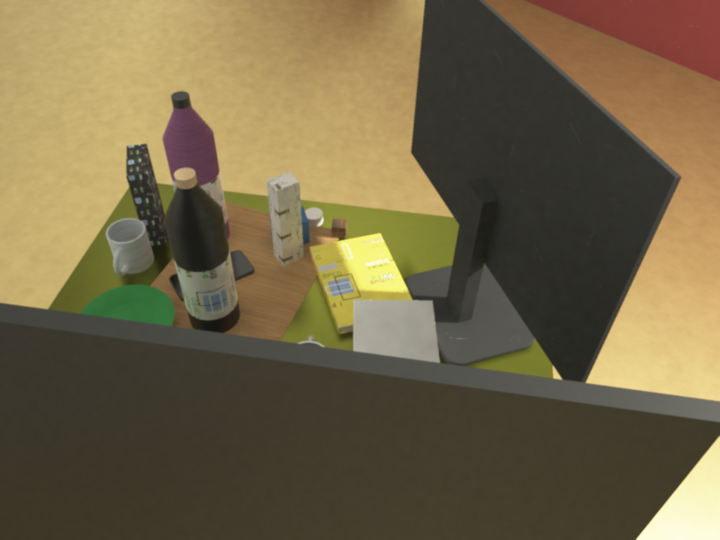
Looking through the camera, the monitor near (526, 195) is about thirty-four inches away.
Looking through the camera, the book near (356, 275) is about forty-seven inches away.
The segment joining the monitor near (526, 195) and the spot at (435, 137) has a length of twelve inches.
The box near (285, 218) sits forty-five inches from the camera.
